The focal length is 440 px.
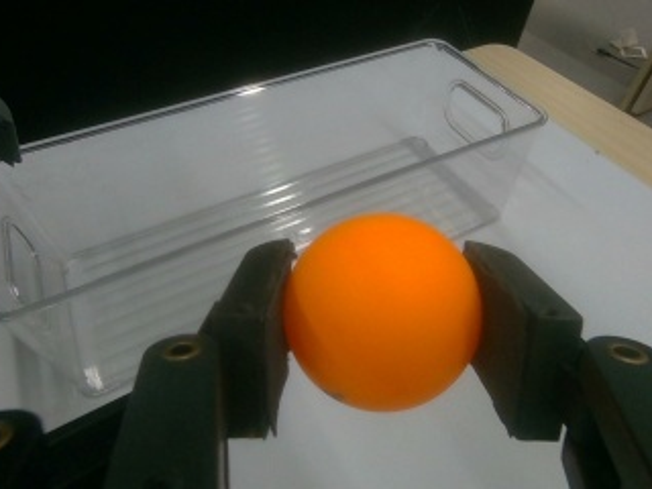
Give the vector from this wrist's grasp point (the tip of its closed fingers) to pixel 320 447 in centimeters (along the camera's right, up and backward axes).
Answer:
(-1.3, -8.1, -7.8)

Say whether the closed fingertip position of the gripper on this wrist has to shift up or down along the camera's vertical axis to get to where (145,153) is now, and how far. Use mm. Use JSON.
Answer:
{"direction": "up", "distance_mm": 55}

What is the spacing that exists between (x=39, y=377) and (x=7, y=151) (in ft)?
0.368

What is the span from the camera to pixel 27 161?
8.35 inches

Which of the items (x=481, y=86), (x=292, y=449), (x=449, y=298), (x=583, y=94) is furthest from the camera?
(x=583, y=94)

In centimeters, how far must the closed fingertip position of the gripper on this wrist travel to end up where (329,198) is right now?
7.9

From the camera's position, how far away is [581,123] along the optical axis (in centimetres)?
37.8

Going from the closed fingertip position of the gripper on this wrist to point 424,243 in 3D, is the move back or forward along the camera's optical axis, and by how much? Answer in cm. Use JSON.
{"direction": "back", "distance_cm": 3.4}

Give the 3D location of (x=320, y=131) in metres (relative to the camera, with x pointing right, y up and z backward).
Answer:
(-0.003, 0.075, -0.296)

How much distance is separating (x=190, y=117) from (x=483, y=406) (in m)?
0.205

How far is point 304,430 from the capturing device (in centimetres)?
19.5

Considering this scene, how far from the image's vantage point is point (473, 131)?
282 mm

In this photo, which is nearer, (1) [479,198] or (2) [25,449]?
(2) [25,449]

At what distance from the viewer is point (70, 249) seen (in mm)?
256

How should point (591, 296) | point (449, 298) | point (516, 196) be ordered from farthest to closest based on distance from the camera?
point (516, 196) → point (591, 296) → point (449, 298)

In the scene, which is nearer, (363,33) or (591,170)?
(591,170)

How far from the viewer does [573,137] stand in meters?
0.330

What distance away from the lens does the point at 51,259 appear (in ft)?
0.788

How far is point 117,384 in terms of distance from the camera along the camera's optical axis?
20.9 centimetres

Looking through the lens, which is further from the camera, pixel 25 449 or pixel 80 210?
pixel 80 210

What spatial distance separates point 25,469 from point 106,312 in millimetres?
129

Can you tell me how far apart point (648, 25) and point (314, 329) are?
2.596 meters

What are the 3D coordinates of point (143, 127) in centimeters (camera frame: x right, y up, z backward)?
(-9.3, 6.0, -22.8)

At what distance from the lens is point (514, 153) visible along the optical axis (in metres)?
0.229

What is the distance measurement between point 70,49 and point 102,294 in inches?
40.81

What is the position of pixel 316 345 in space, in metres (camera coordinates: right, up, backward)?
(-0.002, -0.018, -0.078)

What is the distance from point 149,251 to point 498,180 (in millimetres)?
203
